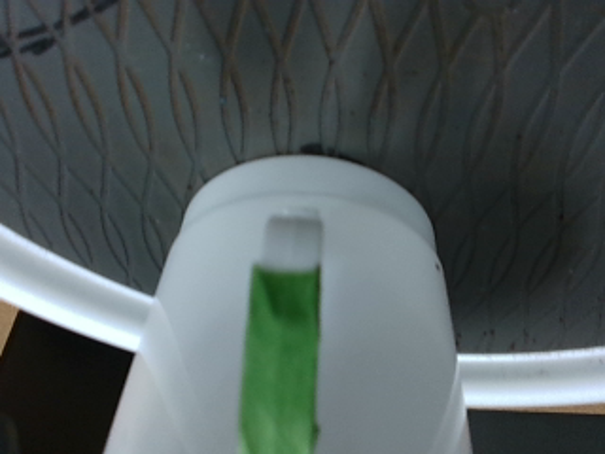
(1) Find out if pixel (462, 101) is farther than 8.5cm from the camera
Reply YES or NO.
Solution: YES.
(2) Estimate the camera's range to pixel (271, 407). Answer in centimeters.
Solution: The distance from the camera to pixel (271, 407) comes out to 5.9cm.
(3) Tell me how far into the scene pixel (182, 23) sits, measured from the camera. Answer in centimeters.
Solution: Pixel (182, 23) appears at a camera distance of 10.2cm.
